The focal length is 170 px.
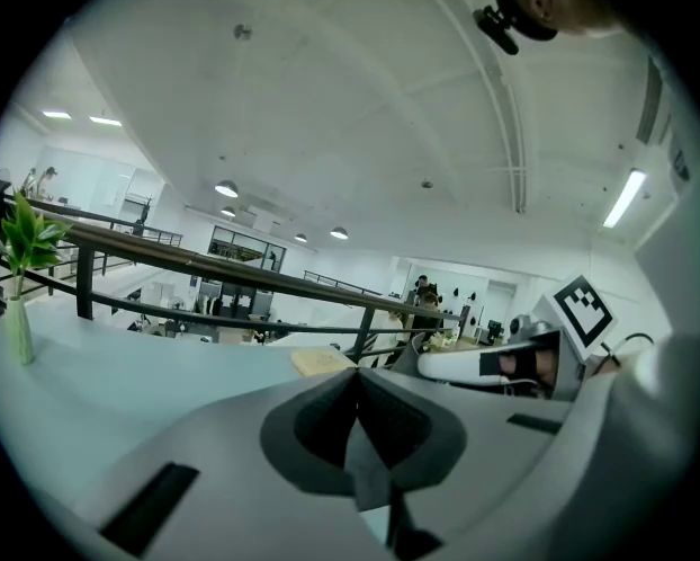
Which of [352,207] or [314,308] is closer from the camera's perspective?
[352,207]

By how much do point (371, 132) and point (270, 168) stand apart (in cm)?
280.7

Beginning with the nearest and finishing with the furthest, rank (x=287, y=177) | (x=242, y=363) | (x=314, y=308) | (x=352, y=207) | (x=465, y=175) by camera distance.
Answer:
(x=242, y=363)
(x=465, y=175)
(x=287, y=177)
(x=352, y=207)
(x=314, y=308)

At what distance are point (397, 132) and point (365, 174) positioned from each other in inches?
53.73

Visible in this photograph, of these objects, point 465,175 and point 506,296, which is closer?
point 465,175

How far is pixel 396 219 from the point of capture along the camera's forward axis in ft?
14.918

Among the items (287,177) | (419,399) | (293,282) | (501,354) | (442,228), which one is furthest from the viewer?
(287,177)

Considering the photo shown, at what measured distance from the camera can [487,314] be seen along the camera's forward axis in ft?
13.962

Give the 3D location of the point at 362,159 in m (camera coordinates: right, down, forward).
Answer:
(0.258, -2.485, 3.063)

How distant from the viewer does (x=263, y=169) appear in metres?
3.770

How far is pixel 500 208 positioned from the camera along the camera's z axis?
8.860ft

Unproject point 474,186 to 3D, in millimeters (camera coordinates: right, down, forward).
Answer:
(2448, -1876, 2670)

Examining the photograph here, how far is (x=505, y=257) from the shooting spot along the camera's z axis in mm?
2558

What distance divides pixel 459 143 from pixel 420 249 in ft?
7.958

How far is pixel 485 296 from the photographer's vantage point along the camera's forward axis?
433.9 centimetres

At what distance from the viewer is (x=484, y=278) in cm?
427.2

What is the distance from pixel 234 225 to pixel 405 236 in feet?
20.587

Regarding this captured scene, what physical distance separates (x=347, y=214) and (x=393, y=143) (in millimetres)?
3194

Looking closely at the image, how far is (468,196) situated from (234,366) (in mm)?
4405

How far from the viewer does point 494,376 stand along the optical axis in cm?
9.2

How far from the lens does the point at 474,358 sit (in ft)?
0.359

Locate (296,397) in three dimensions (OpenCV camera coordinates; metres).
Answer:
(-0.026, 0.057, 0.071)

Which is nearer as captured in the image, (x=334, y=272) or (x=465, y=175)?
(x=465, y=175)
